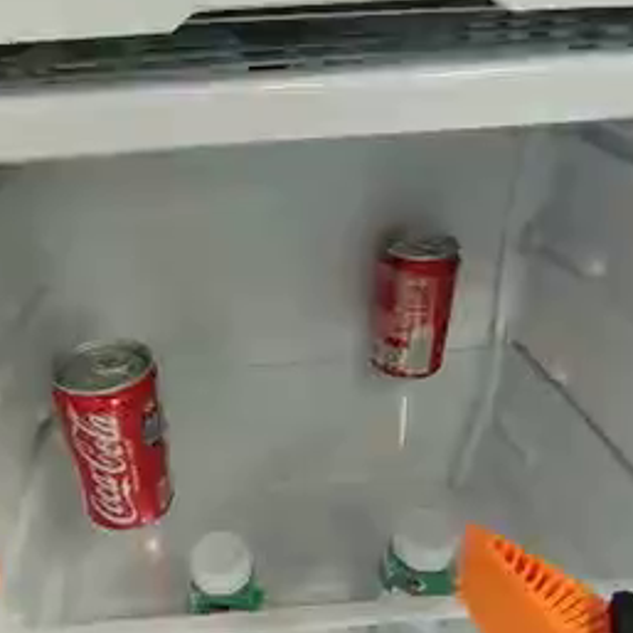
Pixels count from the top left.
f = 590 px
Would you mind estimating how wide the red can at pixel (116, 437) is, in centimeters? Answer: about 5.4 cm
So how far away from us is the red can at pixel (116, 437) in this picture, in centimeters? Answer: about 31.1 cm
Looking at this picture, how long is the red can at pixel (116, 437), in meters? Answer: about 0.110 m
